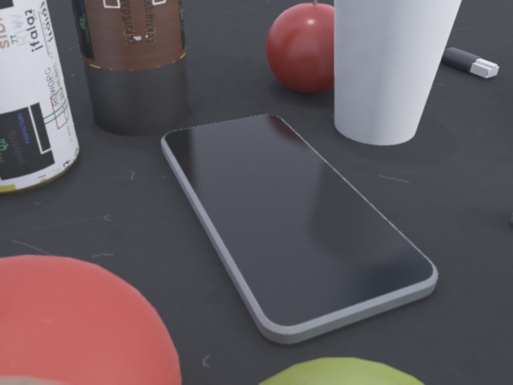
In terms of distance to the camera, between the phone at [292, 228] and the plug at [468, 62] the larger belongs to the plug.
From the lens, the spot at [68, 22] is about forty-seven centimetres away.
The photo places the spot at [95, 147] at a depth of twenty-eight centimetres.
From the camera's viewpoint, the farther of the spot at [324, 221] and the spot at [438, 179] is the spot at [438, 179].
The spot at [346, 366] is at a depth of ten centimetres.
